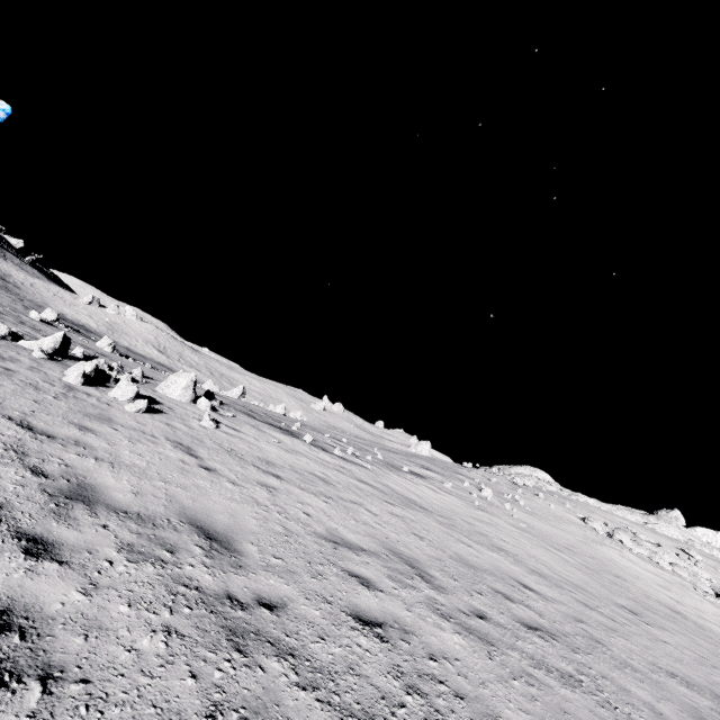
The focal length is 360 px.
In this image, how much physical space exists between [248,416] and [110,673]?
568 inches

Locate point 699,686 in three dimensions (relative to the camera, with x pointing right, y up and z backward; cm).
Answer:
(734, -707, -779)

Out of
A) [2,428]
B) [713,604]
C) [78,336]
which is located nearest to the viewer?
[2,428]

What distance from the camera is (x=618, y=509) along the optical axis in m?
36.7

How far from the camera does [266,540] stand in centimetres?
551

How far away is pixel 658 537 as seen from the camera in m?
28.7

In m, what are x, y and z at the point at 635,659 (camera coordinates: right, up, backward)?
(5.79, -6.31, -7.58)

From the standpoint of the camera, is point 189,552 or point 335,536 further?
point 335,536

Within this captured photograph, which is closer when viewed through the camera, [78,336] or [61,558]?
[61,558]

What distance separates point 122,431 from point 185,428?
7.94 ft

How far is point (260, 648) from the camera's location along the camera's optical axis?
334 cm

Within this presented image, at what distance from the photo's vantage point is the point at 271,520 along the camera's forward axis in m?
6.36

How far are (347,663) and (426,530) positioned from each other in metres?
7.02

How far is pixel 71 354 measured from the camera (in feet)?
48.2

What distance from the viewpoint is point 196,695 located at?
8.59 feet

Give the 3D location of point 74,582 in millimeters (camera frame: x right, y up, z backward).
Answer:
(-2505, -1952, -3162)

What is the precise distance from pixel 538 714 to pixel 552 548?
13275mm

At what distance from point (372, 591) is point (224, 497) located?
9.79 ft

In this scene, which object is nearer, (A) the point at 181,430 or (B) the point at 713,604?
(A) the point at 181,430

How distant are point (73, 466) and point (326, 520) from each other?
14.9 ft

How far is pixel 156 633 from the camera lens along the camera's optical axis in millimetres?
3000

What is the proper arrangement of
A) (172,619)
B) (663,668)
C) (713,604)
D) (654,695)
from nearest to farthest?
(172,619)
(654,695)
(663,668)
(713,604)

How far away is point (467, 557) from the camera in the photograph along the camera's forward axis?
941 centimetres
